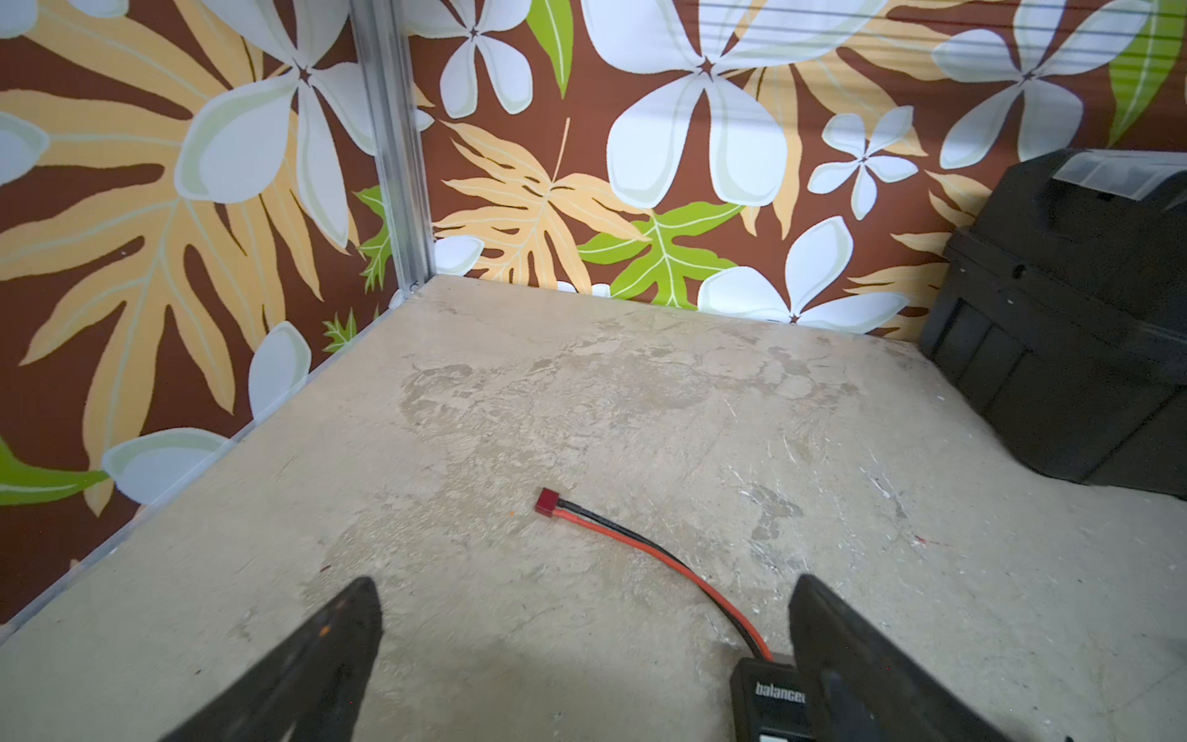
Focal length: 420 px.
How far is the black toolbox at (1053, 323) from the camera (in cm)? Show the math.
True size ~ 22.8 cm
Endpoints: (1053, 153), (1053, 476)
Size in the image = 476 - 153 = 323 px
Distance from the camera = focal length * true size / size in the image = 420 * 22.8 / 323 = 29.6 cm
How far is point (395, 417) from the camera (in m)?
0.31
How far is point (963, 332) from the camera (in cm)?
37.6
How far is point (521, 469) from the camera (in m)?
0.28
